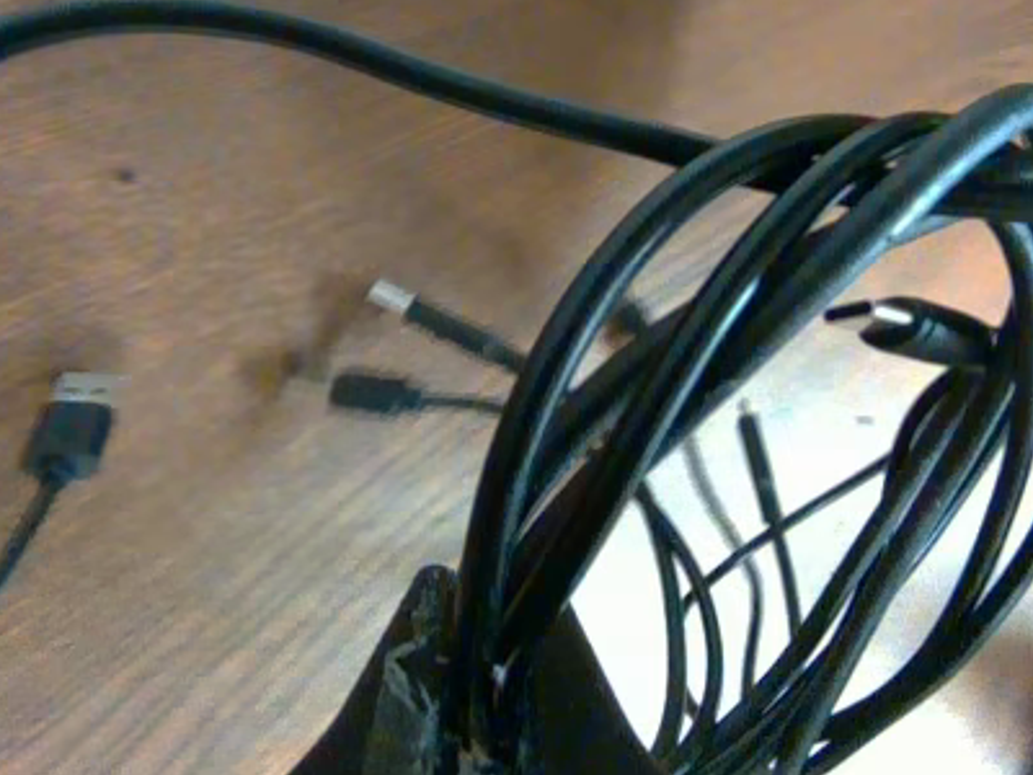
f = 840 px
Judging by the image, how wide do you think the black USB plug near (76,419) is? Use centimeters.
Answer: 1.5 centimetres.
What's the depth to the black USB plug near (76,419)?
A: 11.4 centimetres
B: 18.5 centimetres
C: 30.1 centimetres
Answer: B
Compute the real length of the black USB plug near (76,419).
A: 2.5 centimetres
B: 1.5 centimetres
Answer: A
